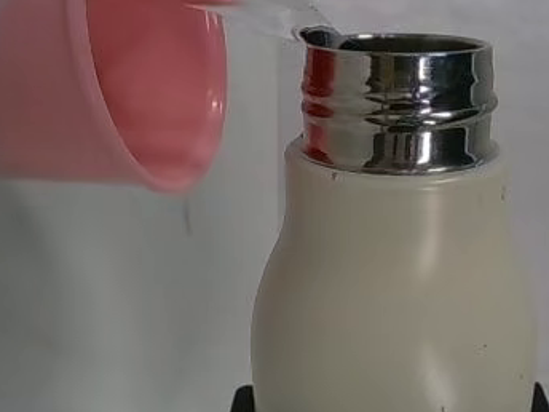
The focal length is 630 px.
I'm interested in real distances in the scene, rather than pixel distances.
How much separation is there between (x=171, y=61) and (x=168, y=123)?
0.68 inches

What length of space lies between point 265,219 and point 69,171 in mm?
330

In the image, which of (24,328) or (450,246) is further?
(24,328)

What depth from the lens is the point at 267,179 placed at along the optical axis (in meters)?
0.476

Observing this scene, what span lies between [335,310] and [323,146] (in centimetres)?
3.5

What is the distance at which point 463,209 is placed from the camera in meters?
0.128

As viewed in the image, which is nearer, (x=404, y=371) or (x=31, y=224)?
(x=404, y=371)

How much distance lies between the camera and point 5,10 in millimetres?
116

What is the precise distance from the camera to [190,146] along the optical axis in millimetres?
162

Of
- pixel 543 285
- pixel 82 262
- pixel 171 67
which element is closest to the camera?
pixel 171 67

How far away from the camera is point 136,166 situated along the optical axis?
0.429 ft

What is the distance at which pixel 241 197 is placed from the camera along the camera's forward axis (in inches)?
16.66

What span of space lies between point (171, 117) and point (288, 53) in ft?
1.394

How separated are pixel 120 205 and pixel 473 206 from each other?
0.189m

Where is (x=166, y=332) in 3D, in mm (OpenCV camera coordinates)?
(-51, 62, 318)

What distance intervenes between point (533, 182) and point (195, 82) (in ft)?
1.336

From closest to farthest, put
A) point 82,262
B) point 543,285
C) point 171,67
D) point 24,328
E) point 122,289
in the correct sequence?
point 171,67, point 24,328, point 82,262, point 122,289, point 543,285

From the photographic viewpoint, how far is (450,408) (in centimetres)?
13.3

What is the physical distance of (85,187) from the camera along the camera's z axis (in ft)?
0.859

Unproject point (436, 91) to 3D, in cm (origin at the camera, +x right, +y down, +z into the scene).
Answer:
(3.2, -2.3, 12.2)

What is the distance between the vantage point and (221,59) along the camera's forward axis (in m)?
0.171

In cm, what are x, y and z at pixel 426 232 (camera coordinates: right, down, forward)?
(3.2, 0.5, 12.8)
